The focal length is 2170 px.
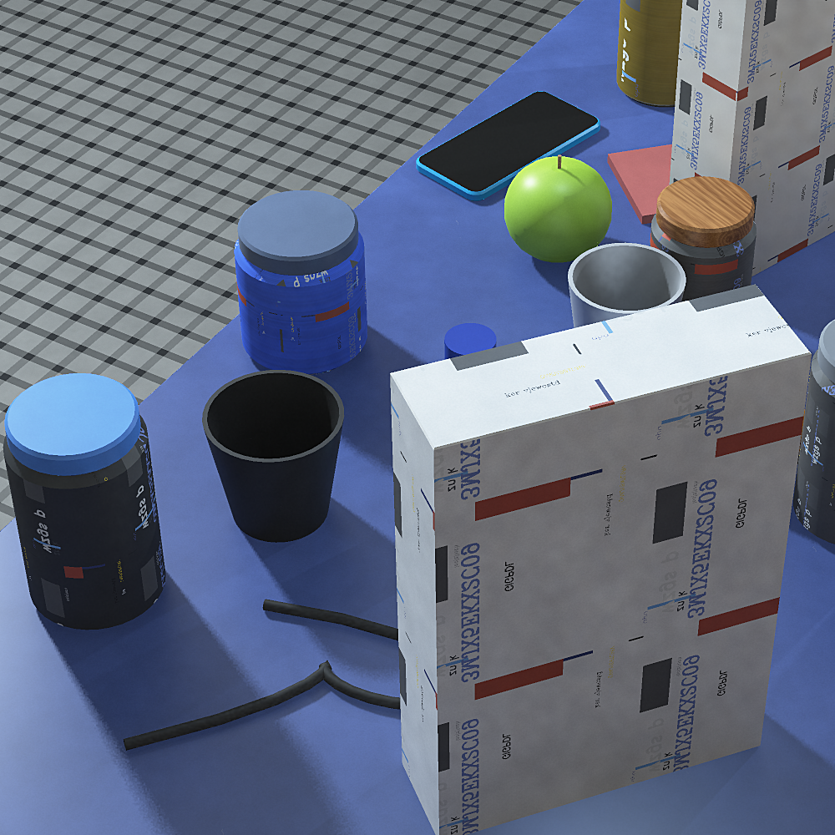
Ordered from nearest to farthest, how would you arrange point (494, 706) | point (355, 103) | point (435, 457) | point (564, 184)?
point (435, 457) → point (494, 706) → point (564, 184) → point (355, 103)

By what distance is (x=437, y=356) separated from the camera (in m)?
1.462

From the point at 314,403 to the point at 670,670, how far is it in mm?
315

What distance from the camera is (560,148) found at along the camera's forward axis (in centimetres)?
163.8

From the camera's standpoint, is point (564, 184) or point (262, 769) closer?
point (262, 769)

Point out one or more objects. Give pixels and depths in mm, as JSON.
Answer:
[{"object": "cup", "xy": [275, 431], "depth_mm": 1351}, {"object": "jar", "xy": [84, 501], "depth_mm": 1200}]

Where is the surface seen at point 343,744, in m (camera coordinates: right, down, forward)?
(-0.041, 0.181, 1.204)

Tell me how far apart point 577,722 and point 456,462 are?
21.3cm

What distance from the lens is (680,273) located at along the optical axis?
54.38 inches

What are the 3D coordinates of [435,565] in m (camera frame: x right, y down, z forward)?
(0.008, 0.069, 1.016)

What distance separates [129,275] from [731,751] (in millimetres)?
1624

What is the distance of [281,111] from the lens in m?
2.963

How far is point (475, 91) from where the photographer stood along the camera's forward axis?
9.823 feet

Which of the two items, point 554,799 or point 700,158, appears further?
point 700,158

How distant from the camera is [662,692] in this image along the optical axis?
1.137 m

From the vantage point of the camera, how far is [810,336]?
4.830ft

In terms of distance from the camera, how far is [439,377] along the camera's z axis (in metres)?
1.006

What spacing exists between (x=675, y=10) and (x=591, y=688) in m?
0.690
